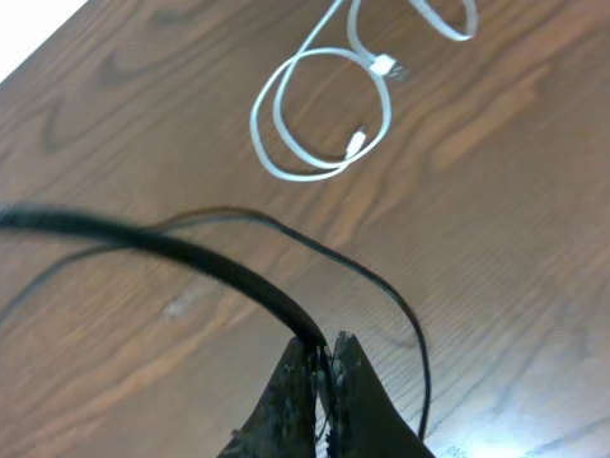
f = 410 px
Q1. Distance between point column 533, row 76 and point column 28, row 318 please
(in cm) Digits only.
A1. 51.7

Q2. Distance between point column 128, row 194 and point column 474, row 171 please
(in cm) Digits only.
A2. 31.5

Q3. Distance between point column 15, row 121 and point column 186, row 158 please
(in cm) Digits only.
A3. 20.2

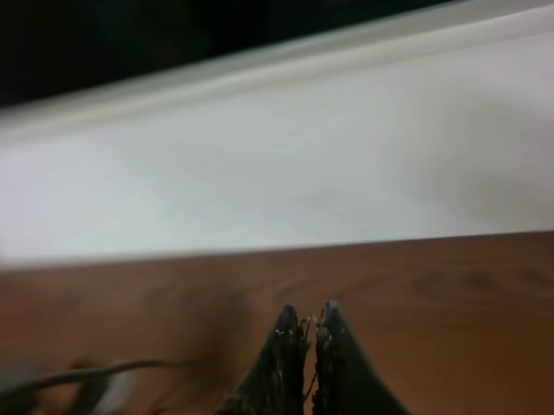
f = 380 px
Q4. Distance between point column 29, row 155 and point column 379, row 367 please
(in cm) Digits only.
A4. 63.4

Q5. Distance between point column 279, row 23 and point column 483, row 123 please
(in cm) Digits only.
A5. 27.2

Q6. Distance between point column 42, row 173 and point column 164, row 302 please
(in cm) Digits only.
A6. 32.5

